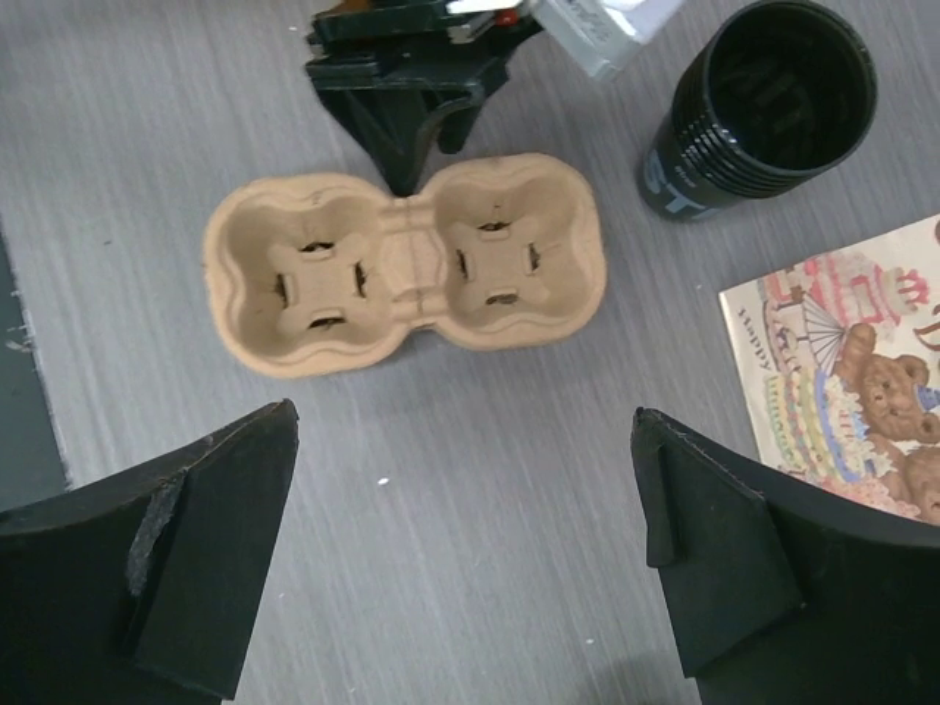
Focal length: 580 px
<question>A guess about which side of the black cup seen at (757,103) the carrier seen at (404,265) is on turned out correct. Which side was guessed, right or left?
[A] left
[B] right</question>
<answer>A</answer>
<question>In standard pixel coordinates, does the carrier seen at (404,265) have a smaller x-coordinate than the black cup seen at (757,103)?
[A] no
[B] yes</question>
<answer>B</answer>
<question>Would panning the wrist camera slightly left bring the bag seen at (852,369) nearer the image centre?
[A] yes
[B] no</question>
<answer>B</answer>
